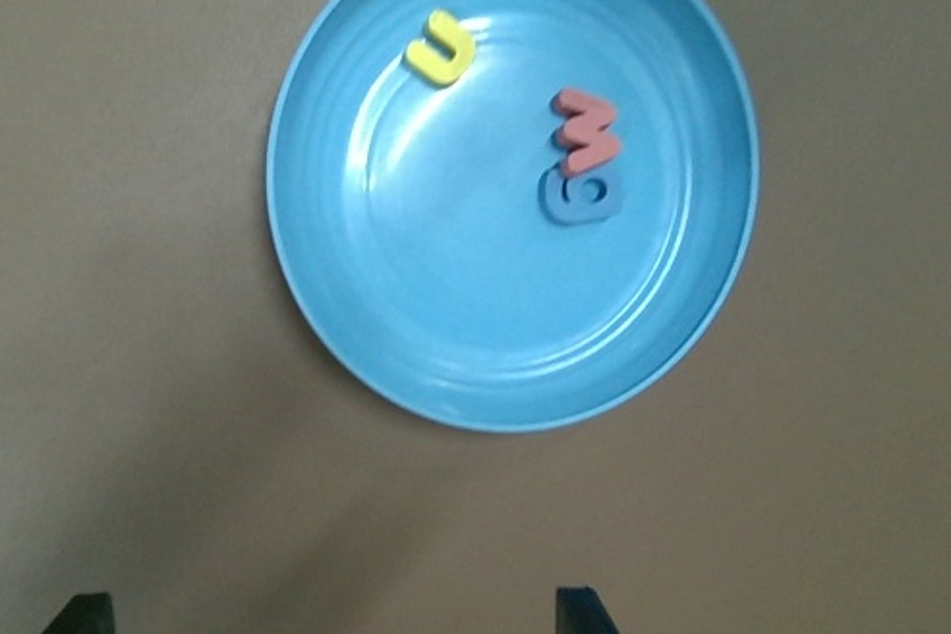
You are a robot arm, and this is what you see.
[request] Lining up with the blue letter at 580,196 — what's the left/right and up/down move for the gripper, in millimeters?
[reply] right by 94 mm / up by 97 mm
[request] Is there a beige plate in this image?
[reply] no
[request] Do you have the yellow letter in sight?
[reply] yes
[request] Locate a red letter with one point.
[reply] 590,132
